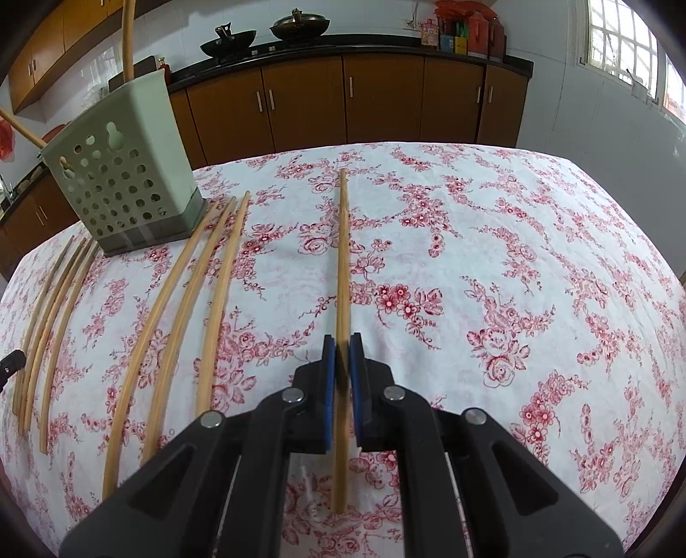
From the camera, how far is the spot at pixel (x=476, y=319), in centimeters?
About 13.6 cm
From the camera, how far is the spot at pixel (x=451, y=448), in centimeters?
About 6.1 cm
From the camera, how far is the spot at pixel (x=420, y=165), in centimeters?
About 25.9 cm
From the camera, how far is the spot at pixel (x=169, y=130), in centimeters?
About 15.0 cm
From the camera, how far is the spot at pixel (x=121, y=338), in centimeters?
About 13.4 cm
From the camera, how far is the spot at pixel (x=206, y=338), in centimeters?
About 13.3 cm
